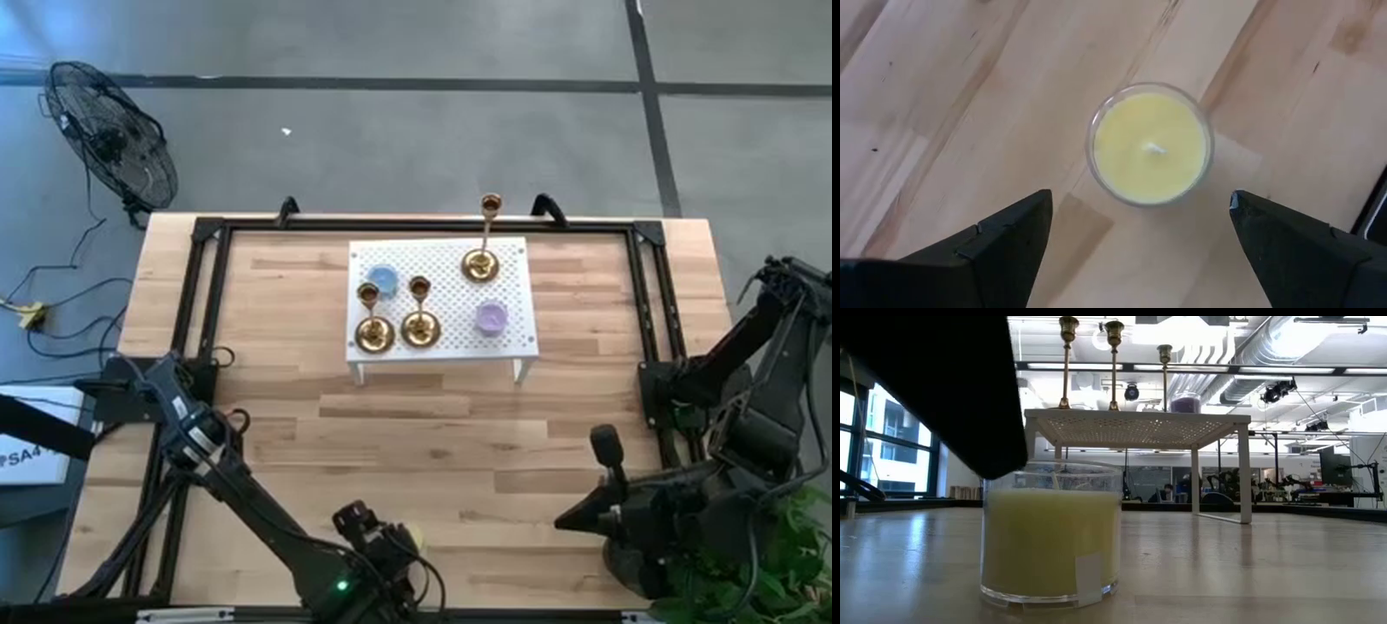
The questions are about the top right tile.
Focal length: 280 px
Q: Give me the depth of the surface at <988, 258>.
A: 0.064 meters
Q: How far does the camera sit from the surface at <1036, 293>?
A: 0.153 meters
Q: Give me the depth of the surface at <1006, 225>.
A: 0.074 meters
Q: Can you tell me which is farther away, the surface at <1048, 147> or the surface at <1041, 213>?
A: the surface at <1048, 147>
